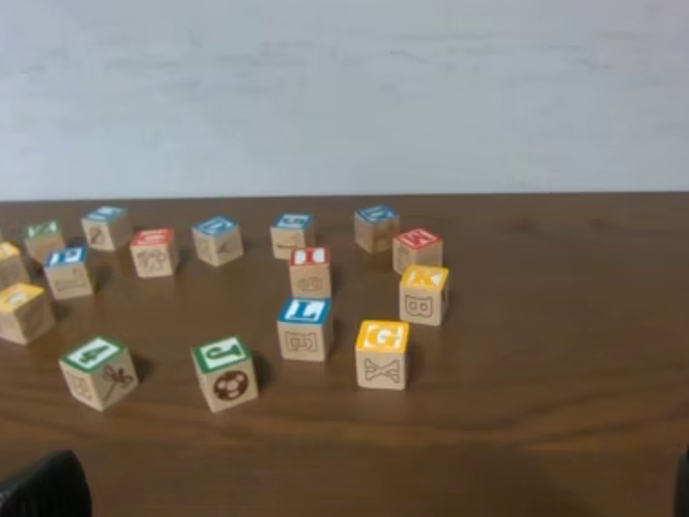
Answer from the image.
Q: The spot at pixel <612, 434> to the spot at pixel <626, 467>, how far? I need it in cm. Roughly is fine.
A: About 2 centimeters.
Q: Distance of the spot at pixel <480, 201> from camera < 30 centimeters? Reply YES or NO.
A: NO.
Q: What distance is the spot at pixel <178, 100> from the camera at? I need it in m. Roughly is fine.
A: About 0.60 meters.
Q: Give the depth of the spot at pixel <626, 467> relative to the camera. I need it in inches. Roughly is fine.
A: About 11 inches.
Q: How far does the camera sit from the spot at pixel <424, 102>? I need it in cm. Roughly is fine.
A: About 57 centimeters.
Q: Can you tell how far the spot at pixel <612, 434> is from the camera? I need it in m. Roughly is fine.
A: About 0.31 meters.
